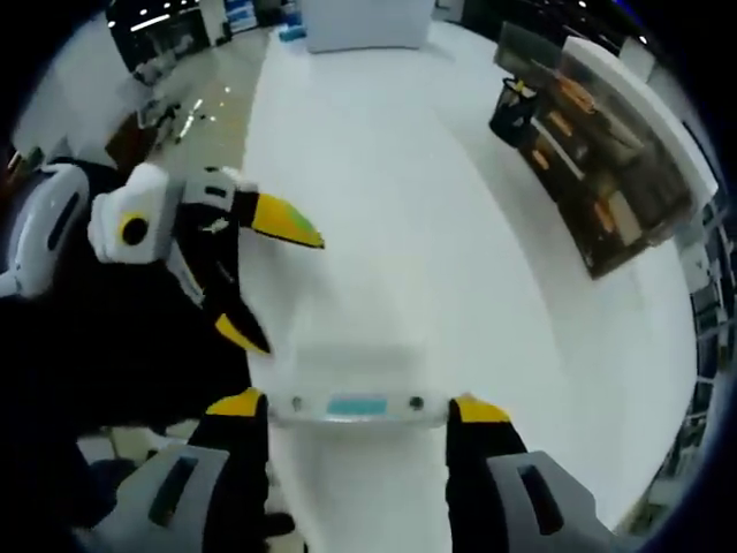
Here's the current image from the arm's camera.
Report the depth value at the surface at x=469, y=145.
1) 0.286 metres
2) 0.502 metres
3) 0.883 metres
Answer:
1) 0.286 metres
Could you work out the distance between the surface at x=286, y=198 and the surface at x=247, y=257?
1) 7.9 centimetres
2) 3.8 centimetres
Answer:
1) 7.9 centimetres
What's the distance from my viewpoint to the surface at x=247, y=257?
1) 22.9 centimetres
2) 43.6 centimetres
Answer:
1) 22.9 centimetres
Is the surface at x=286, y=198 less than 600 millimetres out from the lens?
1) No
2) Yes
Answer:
2) Yes
